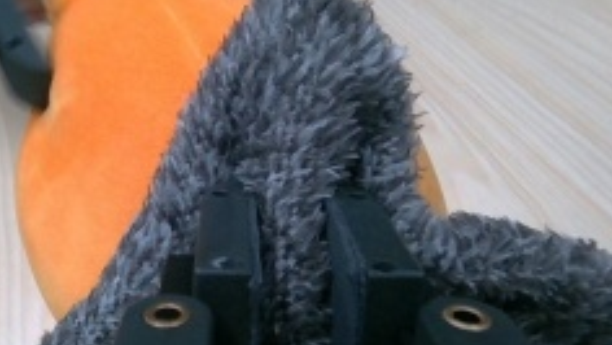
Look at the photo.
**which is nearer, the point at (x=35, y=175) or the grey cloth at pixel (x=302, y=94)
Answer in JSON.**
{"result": "grey cloth at pixel (x=302, y=94)"}

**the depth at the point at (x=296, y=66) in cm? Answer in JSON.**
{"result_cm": 9.5}

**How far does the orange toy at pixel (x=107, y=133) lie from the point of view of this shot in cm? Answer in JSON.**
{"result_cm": 12.7}

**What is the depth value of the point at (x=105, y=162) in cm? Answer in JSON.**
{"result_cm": 12.4}

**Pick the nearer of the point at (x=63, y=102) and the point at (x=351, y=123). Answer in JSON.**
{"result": "point at (x=351, y=123)"}

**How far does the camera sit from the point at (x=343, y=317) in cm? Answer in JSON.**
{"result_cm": 8.0}

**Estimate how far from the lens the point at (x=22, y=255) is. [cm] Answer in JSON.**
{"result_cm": 22.1}

